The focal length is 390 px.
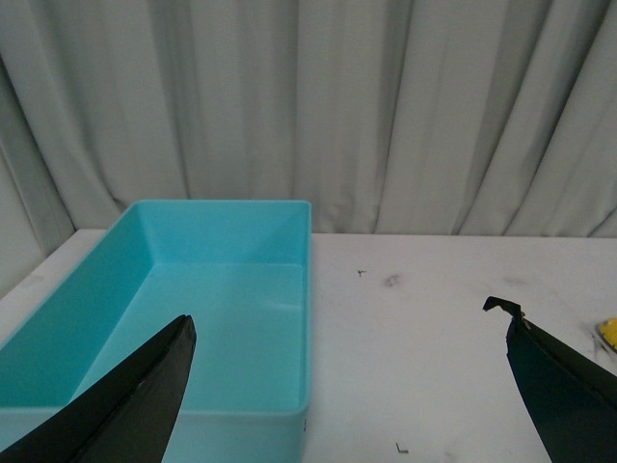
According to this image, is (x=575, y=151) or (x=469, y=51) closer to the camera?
(x=469, y=51)

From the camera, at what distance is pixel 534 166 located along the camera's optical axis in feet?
1.72

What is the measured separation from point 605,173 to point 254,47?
49.0 centimetres

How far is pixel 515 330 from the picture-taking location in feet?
0.32

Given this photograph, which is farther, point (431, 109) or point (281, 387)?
point (431, 109)

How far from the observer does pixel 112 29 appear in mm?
423

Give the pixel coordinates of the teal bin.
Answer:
(305, 290)

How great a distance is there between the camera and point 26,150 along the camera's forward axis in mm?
512

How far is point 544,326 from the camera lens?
46.3cm

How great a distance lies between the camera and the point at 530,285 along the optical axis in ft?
1.76

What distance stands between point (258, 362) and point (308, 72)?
0.33m

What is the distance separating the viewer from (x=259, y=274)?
1.782 feet

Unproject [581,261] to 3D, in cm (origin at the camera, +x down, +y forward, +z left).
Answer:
(3.8, 58.8, -42.2)

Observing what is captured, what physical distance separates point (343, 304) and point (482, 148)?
0.27 meters

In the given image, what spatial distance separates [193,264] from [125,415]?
0.49 m

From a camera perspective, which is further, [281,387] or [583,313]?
[583,313]

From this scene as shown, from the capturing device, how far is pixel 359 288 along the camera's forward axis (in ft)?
1.71

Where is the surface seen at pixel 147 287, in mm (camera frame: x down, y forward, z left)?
(69, 521, 217)
